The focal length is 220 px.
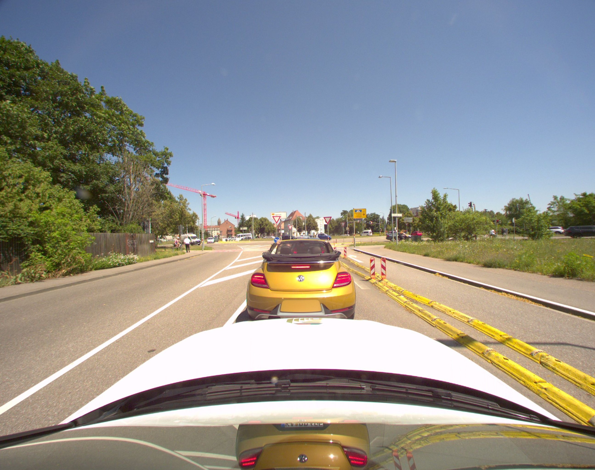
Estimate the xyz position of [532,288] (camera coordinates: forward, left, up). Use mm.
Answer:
(5469, -5682, -1328)

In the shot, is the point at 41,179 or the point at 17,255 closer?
the point at 17,255

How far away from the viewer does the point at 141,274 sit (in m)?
10.5

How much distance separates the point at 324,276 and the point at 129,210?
20.0 metres

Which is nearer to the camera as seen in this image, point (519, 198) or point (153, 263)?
point (153, 263)

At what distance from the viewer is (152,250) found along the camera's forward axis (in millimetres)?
18097

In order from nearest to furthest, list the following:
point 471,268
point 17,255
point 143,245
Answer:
1. point 471,268
2. point 17,255
3. point 143,245

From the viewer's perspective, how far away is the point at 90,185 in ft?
50.1

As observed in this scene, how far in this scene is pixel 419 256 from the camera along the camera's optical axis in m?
12.8

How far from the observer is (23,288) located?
755 centimetres

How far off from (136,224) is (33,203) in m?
7.09

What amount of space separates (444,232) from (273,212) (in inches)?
727

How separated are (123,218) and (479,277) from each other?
24.4 meters

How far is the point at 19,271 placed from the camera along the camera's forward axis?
812 cm

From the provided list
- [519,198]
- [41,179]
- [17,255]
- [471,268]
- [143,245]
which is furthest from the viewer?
[519,198]

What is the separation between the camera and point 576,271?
20.2 ft

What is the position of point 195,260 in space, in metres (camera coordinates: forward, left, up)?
(16.51, 7.89, -1.97)

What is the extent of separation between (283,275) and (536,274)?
26.8ft

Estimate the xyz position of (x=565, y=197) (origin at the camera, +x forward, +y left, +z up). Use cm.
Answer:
(4602, -5458, 734)

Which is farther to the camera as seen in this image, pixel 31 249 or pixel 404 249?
pixel 404 249

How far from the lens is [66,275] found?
10195 millimetres

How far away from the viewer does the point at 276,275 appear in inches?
137

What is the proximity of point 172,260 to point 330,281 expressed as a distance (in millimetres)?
16528
